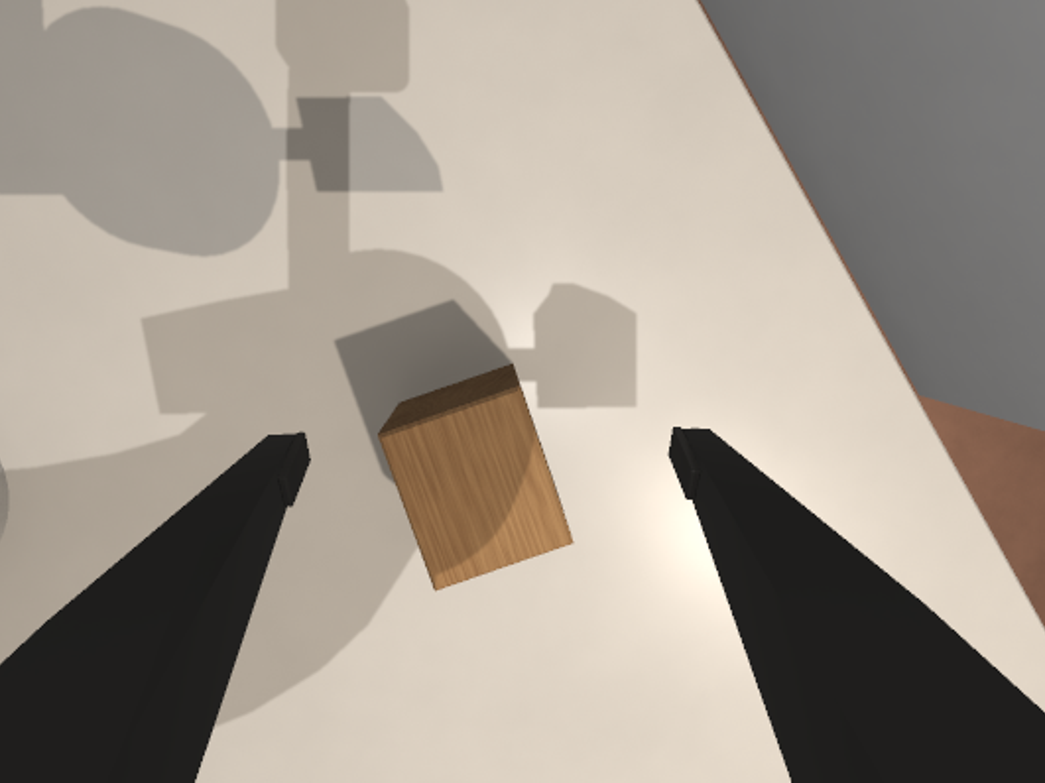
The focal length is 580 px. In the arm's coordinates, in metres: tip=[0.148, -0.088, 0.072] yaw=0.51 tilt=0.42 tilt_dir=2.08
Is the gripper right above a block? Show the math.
Block: pixel (473, 477)
Going straight down, the gripper lands at: (488, 355)
Gap right in the image ≈ -0.005 m
Gap up in the image ≈ -0.036 m
Image right, in the arm's axes = (cos(yaw), sin(yaw)) = (cos(0.51), sin(0.51)) = (0.873, 0.488)
Image up, in the arm's axes = (-sin(yaw), cos(yaw)) = (-0.488, 0.873)
Move = gap right * image right + gap up * image up = -0.005 * (0.873, 0.488) + (-0.036) * (-0.488, 0.873) = (0.013, -0.034) m
Goal = tip + move = (0.148, -0.088) + (0.013, -0.034) = (0.161, -0.122) m
Length of the move = sqrt(0.013^2 + (-0.034)^2) = 0.036 m
Lined up (within 0.02 m)? 0.036 >= 0.02, so no
